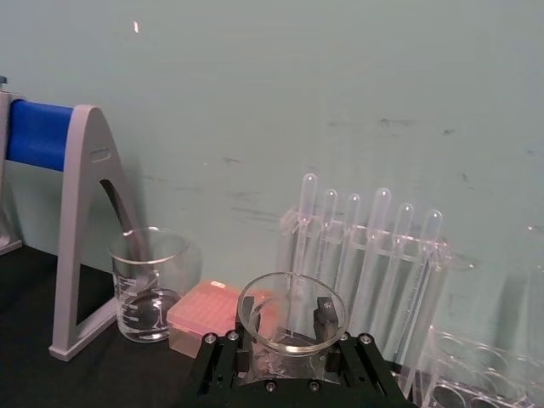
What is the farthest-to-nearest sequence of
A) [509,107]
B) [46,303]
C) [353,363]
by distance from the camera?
[46,303]
[509,107]
[353,363]

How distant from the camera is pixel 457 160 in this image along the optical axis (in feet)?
1.039

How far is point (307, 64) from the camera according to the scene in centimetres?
33.7

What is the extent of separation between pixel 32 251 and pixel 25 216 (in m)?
0.062

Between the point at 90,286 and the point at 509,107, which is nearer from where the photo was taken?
the point at 509,107

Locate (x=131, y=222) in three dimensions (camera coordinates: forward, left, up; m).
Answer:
(0.435, 0.181, -0.024)

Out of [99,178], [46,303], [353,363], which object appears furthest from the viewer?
[46,303]

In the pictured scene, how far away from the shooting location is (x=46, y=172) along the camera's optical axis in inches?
20.63

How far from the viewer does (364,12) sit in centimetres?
30.5

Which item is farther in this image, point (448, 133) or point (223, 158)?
point (223, 158)

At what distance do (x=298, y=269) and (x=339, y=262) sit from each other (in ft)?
0.165

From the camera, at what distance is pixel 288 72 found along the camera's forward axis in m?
0.347

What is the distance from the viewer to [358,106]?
13.11 inches

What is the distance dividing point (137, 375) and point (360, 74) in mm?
392

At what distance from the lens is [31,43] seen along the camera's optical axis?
45.3cm

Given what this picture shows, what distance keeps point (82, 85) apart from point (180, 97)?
15.4 cm

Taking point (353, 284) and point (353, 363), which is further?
point (353, 284)

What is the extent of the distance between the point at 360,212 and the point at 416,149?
0.281ft

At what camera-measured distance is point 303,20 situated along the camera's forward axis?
12.83 inches

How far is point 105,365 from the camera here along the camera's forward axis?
371 mm

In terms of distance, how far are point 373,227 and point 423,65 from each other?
163mm

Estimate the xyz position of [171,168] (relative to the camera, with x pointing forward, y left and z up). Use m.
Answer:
(0.438, 0.129, 0.046)

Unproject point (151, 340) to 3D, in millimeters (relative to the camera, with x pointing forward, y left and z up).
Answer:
(405, 144, -166)
